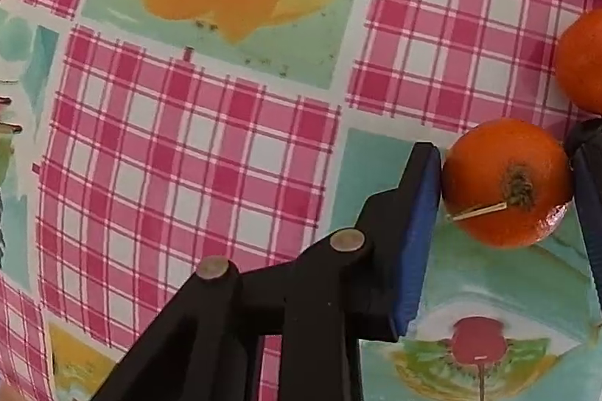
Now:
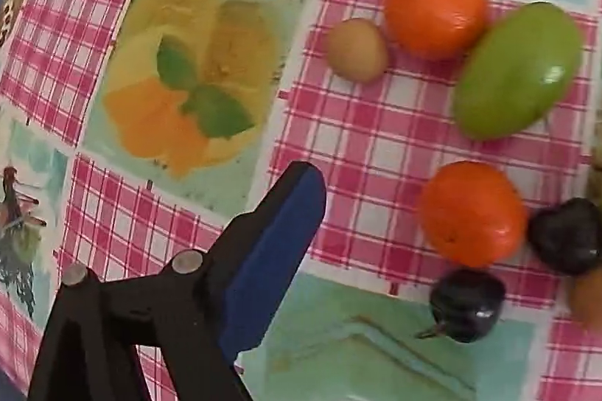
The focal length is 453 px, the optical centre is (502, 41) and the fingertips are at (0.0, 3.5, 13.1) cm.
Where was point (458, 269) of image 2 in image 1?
[591, 122]
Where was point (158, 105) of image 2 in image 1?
out of view
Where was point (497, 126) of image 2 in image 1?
out of view
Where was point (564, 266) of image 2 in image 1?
out of view
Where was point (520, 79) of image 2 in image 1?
out of view
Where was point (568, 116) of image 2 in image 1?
out of view
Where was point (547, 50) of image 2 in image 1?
out of view
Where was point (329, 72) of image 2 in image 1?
out of view
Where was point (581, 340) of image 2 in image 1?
out of view
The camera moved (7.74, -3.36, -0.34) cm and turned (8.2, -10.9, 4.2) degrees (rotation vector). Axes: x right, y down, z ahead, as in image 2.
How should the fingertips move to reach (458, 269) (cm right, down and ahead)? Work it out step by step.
Match in image 1: (591, 122)
Lens distortion: noticeable, but triangulation still works here
Corrected for the turn = (591, 122) rotated by (-8.2, 10.9, -4.2) degrees = (700, 188)
Disparity in x = 700 - 458 = 242 px
Pixels from centre = 700 - 502 = 198 px
Depth = (focal length * move right - pixels from centre * move ahead) / disparity = (453 * 7.74 - 198 * (-0.34)) / 242 = (3506.22 - (-67.32)) / 242 = 3573.54 / 242 = 14.8 cm
Right of the camera ≈ -1.6 cm
Down from the camera ≈ 8.2 cm
Offset = (right, down, depth) - fingertips = (-1.6, 8.2, 14.8) - (0.0, 3.5, 13.1) = (-1.6, 4.7, 1.7) cm
Between the fingers? no
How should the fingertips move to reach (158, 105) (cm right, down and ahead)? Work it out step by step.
Match in image 1: out of view, so can't triangulate
Estimated depth ≈ 16.6 cm
Right of the camera ≈ -16.2 cm
Down from the camera ≈ 3.0 cm
Offset = (right, down, depth) - fingertips = (-16.2, 3.0, 16.6) - (0.0, 3.5, 13.1) = (-16.2, -0.5, 3.5) cm
Between the fingers? no
